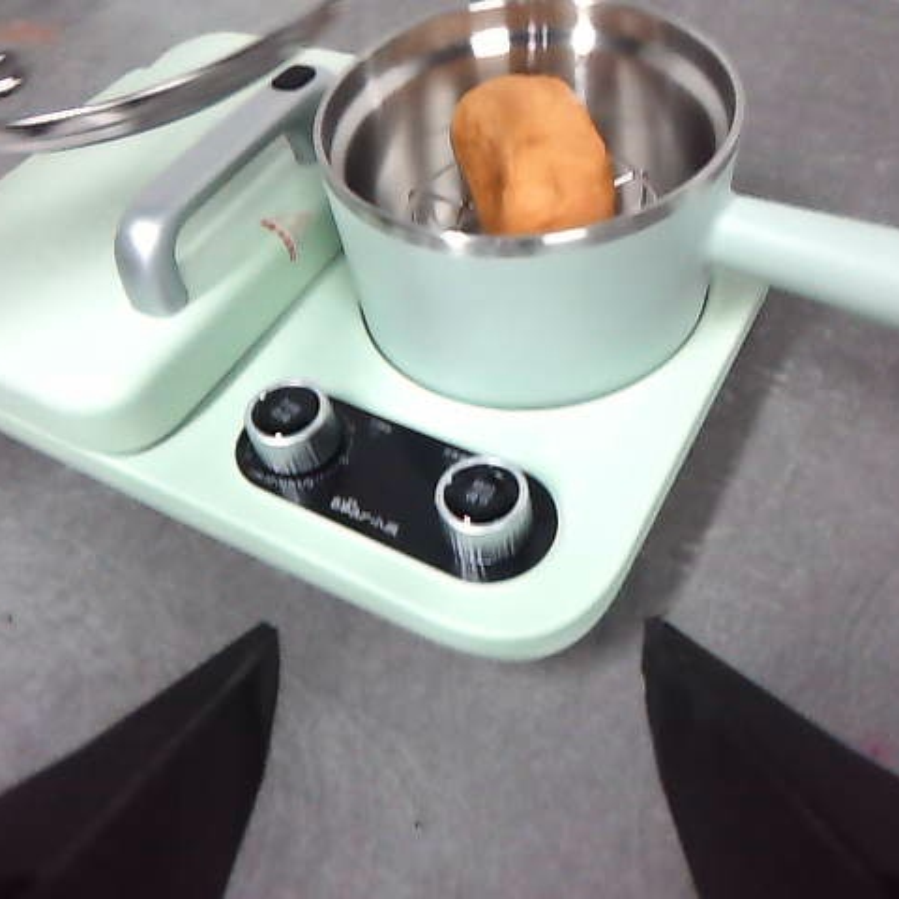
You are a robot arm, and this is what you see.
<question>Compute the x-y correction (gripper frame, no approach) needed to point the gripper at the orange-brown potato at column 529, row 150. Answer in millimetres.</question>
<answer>Right: 26 mm / up: 61 mm</answer>
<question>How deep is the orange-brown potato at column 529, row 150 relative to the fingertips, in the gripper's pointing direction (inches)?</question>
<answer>8.6 in</answer>
